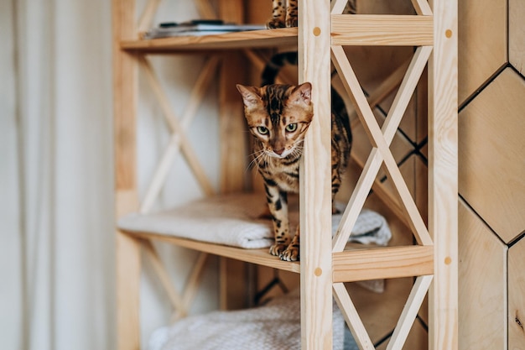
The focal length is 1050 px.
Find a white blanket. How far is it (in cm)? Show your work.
Position in the image: (239, 221)
Edges: (118, 221), (387, 226)
Size in the image = √((387 - 118)² + (226 - 221)²) = 269 px
Real size ≈ 45.6 cm
Distance from the camera = focal length · real size / size in the image = 1050 · 45.6 / 269 = 178.0 cm
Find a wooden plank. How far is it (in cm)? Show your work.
Position in the image: (379, 143)
Edges: (340, 249), (419, 48)
Size in the image = √((419 - 340)² + (249 - 48)²) = 216 px
Real size ≈ 31.5 cm
Distance from the camera = focal length · real size / size in the image = 1050 · 31.5 / 216 = 153.1 cm
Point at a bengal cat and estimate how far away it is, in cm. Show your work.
Position in the image: (285, 148)
Edges: (288, 53), (288, 259)
Size in the image = 259 - 53 = 206 px
Real size ≈ 30.3 cm
Distance from the camera = focal length · real size / size in the image = 1050 · 30.3 / 206 = 154.4 cm
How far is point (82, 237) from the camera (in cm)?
199.1
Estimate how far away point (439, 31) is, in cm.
153.4
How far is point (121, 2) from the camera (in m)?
1.888
